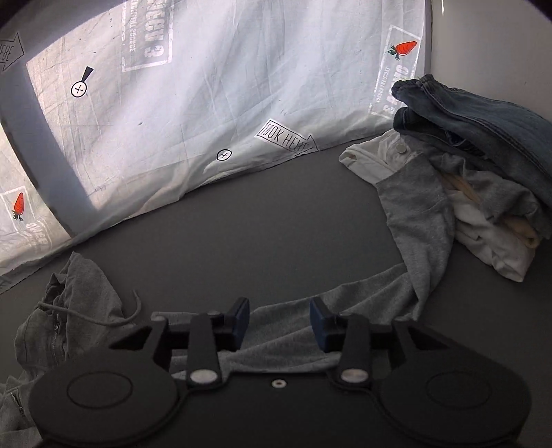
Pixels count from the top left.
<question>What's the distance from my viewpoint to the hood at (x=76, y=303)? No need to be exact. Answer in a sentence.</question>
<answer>In camera coordinates, the hood at (x=76, y=303) has a depth of 26 centimetres.</answer>
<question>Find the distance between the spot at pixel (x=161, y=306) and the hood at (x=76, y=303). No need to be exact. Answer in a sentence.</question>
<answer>The direct distance between the spot at pixel (x=161, y=306) and the hood at (x=76, y=303) works out to 13 centimetres.</answer>
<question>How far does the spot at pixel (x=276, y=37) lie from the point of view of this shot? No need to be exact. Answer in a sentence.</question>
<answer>The image puts the spot at pixel (x=276, y=37) at a depth of 32 centimetres.</answer>
